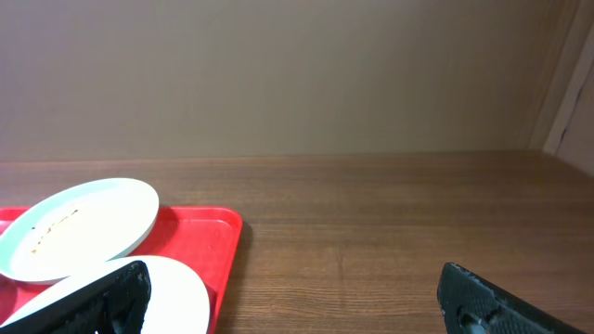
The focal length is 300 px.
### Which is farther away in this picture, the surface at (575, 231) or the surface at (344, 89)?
Ranking the surface at (575, 231) and the surface at (344, 89) by depth, the farther comes out as the surface at (344, 89).

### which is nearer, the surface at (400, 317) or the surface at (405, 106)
Depth-wise, of the surface at (400, 317) and the surface at (405, 106), the nearer is the surface at (400, 317).

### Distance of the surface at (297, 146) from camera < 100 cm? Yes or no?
yes

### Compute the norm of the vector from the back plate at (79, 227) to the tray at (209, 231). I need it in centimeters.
Going straight from the back plate at (79, 227) to the tray at (209, 231) covers 17.9 cm.

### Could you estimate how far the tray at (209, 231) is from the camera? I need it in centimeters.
The distance between the camera and the tray at (209, 231) comes out to 40.3 cm.

